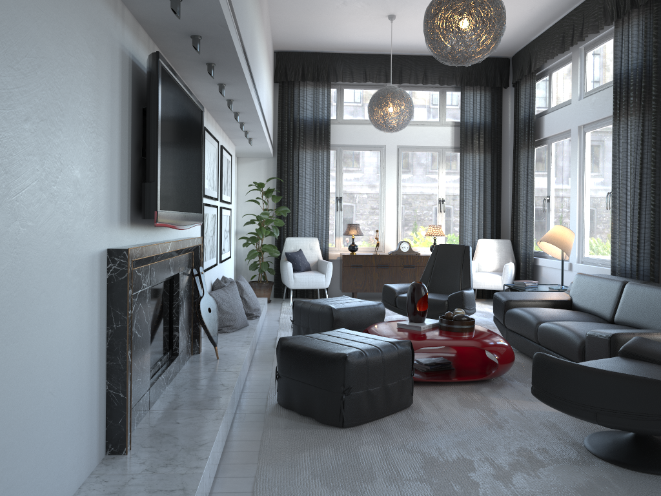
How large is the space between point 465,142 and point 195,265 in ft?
16.7

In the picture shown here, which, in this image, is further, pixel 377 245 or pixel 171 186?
pixel 377 245

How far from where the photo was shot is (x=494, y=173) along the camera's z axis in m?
7.85

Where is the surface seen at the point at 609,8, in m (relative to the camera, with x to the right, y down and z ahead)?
(2.60, -2.01, 5.33)

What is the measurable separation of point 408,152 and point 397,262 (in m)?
1.58

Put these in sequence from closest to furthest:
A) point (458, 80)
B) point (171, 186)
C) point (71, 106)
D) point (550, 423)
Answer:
1. point (71, 106)
2. point (171, 186)
3. point (550, 423)
4. point (458, 80)

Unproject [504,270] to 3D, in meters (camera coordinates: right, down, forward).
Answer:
(2.14, 0.56, 7.04)

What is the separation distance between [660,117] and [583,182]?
4.75ft

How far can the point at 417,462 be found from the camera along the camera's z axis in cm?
245

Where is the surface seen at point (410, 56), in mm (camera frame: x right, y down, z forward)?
(1080, -2264, 7687)

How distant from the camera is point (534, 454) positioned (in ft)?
8.27

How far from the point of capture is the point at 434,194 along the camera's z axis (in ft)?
26.0

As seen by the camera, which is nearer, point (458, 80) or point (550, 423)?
point (550, 423)

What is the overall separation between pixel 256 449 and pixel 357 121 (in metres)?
5.81

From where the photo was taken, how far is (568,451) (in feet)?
8.37

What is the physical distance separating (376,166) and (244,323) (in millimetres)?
3806

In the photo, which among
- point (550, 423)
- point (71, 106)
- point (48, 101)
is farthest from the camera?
point (550, 423)

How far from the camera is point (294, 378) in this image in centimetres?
304

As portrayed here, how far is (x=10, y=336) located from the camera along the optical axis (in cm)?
140

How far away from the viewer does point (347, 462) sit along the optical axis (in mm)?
2434

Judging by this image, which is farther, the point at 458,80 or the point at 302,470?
the point at 458,80

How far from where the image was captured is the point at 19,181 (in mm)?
1435

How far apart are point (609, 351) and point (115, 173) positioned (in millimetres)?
2686
